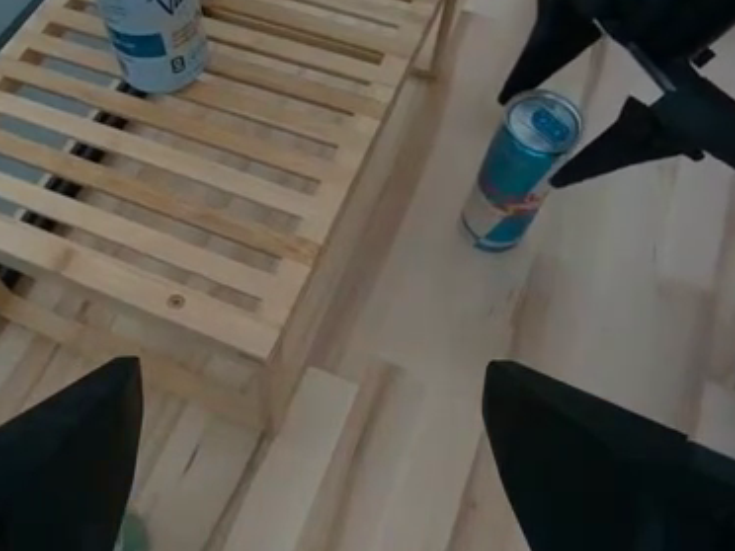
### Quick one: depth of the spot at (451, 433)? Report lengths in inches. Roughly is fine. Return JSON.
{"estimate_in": 19}

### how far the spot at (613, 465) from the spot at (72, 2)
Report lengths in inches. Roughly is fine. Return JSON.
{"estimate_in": 18}

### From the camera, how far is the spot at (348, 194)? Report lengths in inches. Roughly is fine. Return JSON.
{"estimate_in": 14}

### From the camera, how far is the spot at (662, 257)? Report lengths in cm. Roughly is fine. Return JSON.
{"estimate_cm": 56}

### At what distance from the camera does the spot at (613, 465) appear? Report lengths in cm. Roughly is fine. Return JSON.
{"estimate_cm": 8}

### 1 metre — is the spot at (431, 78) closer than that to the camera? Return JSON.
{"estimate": true}

